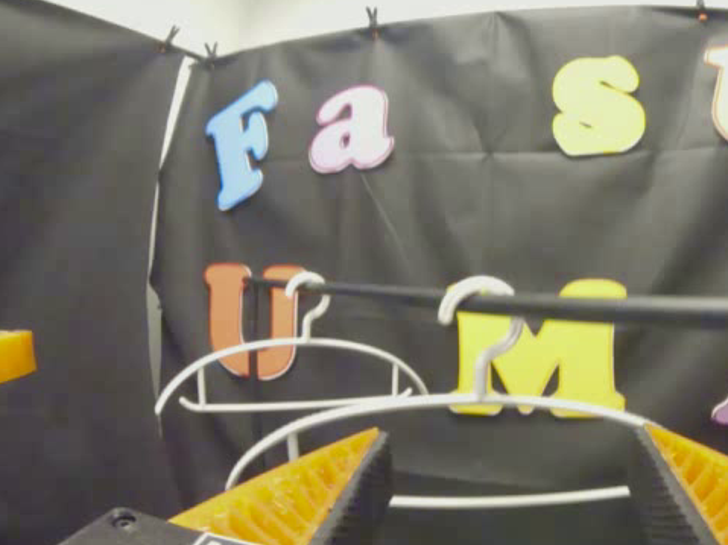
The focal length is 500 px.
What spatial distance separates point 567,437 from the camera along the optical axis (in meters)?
0.81

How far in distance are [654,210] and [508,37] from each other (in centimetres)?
56.3

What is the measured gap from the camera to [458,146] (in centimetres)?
97.2

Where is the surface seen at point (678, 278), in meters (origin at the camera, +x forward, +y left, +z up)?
(0.752, -0.568, -0.020)

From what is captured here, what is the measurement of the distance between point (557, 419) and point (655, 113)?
728mm

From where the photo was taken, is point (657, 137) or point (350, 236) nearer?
point (657, 137)

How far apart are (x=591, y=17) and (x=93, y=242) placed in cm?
127.7

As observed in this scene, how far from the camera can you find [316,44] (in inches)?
43.93

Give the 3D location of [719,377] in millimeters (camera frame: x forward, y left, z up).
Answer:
(679, -616, -231)

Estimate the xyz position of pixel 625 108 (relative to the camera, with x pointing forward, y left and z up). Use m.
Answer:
(0.826, -0.512, 0.383)

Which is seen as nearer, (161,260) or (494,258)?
(494,258)

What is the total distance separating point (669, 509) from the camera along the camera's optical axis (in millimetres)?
92

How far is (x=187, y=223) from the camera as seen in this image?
1.20 meters

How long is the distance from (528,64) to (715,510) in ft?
3.50

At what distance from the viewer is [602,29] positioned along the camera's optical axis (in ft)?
2.86

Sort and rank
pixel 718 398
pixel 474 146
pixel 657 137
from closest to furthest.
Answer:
1. pixel 718 398
2. pixel 657 137
3. pixel 474 146

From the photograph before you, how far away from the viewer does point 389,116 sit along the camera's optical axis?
3.365ft

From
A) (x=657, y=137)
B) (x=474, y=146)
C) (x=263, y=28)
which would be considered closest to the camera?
(x=657, y=137)

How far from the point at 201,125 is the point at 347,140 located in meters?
0.46

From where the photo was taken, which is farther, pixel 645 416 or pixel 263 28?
pixel 263 28

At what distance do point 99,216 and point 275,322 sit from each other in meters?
0.50

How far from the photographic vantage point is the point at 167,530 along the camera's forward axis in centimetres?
8.5

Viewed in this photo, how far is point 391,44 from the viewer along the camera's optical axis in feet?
3.41
